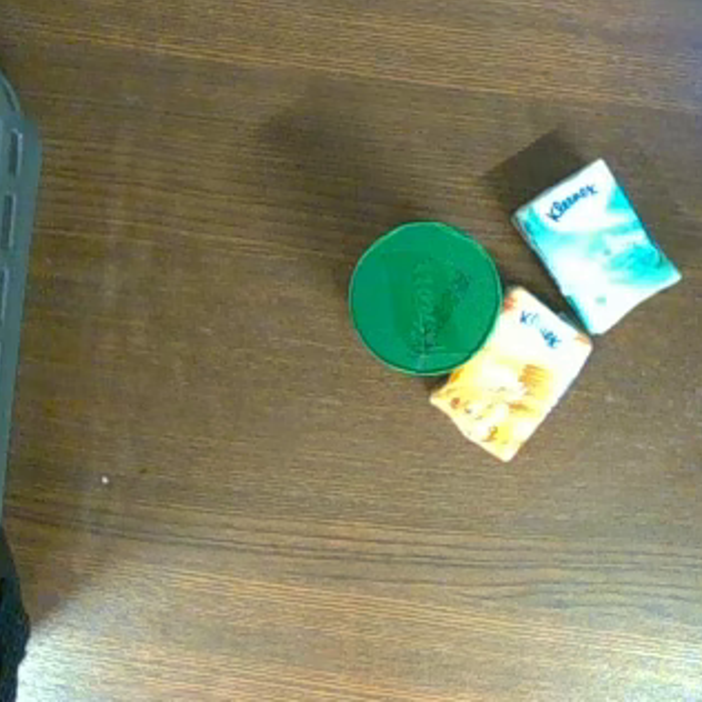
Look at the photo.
> In terms of width, is the teal packet smaller than 10 cm?
yes
> If the teal packet seen at (x=580, y=225) had to go to where the green lid seen at (x=427, y=294) is, what would the move be in the camera's left/right, up/down and forward/back directions?
8.0 cm left; 3.5 cm down; 5.1 cm back
> Based on the photo, is the green lid narrow enough to grip with fingers that open to 8 cm?
yes
